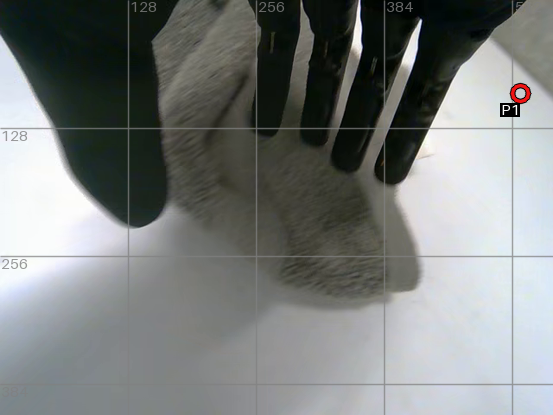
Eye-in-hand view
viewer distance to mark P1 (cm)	50.3
